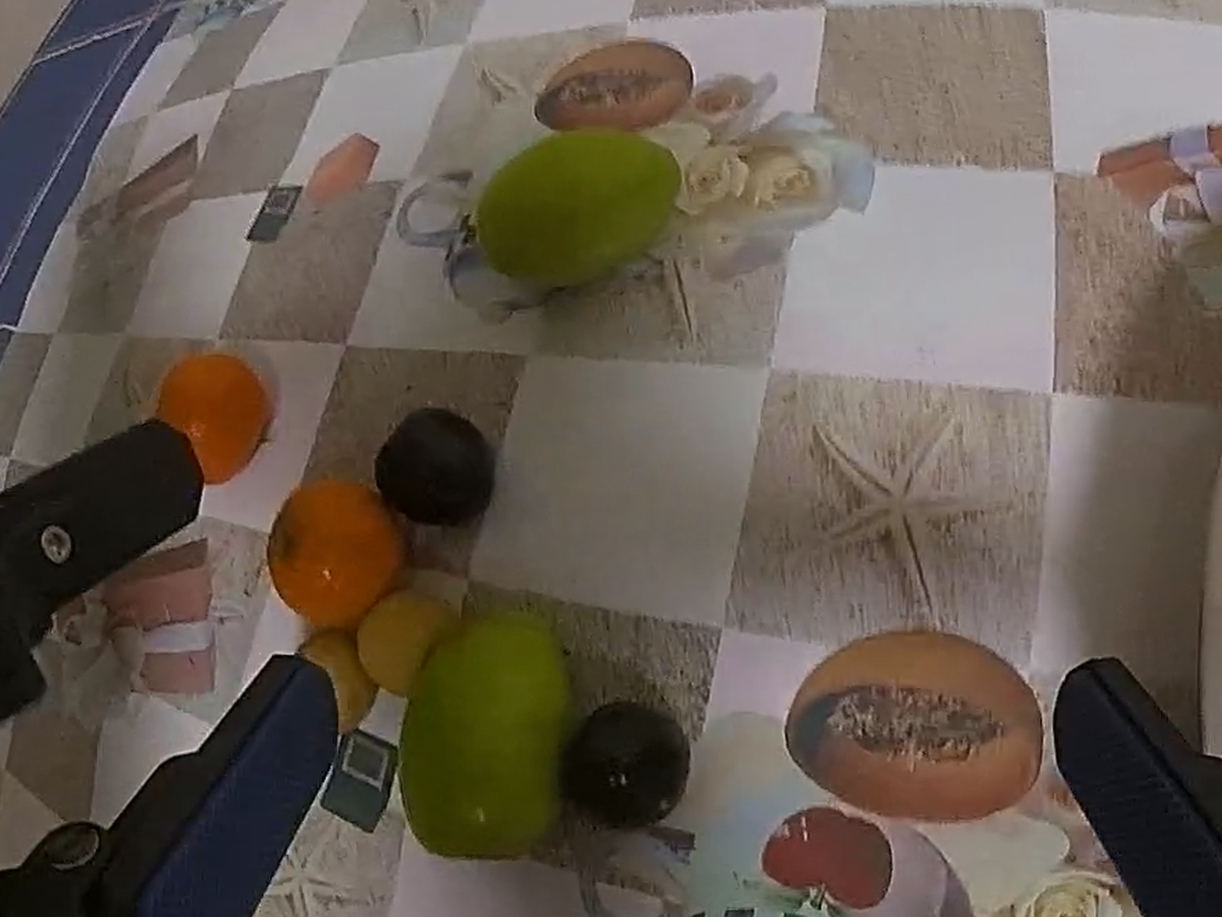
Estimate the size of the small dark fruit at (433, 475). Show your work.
True span ≈ 2.7 cm
Endpoints: (433, 408), (433, 523)
Apparent span = 523 - 408 = 115 px
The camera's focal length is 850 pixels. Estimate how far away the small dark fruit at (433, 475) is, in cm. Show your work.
Distance from the camera = focal length * true span / apparent span = 850 * 2.7 / 115 = 20.0 cm
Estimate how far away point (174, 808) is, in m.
0.069
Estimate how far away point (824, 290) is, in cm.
20.2
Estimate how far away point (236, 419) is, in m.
0.219
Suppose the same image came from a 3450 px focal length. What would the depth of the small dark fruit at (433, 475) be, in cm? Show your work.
Distance from the camera = focal length * true span / apparent span = 3450 * 2.7 / 115 = 81.0 cm
